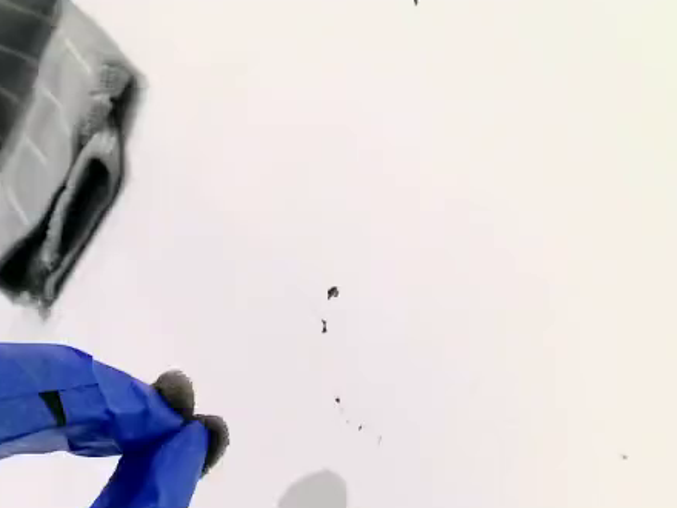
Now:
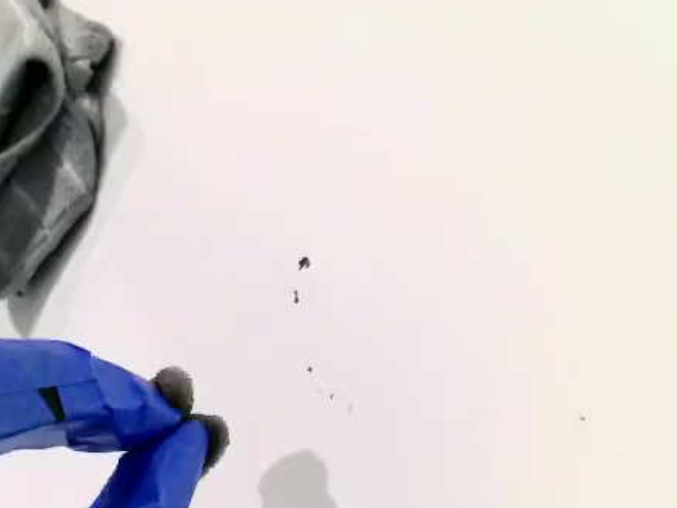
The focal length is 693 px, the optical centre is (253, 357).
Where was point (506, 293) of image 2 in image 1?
[532, 320]
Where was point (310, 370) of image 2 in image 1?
[337, 401]
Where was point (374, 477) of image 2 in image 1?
[398, 503]
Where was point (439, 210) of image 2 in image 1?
[464, 238]
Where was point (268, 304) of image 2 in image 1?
[294, 329]
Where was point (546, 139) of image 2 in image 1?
[572, 169]
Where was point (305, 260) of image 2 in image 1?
[334, 290]
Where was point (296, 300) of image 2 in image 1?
[323, 330]
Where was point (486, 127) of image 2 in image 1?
[512, 157]
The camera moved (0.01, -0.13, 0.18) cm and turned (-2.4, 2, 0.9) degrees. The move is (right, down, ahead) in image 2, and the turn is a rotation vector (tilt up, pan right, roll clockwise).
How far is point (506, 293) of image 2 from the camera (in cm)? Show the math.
Same point in image 1: (532, 320)
Lens distortion: small
With the camera's turn undone = (532, 320) rotated by (2.4, -2, -0.9) degrees = (504, 287)
Parallax in y = 287 - 293 = -6 px, too small to triangulate
Depth ≈ 12.4 cm
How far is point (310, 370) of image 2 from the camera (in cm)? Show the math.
Same point in image 1: (337, 401)
Lens distortion: small
With the camera's turn undone = (337, 401) rotated by (2.4, -2, -0.9) degrees = (313, 371)
Parallax in x = 313 - 310 = 3 px, too small to triangulate
Depth ≈ 15.3 cm
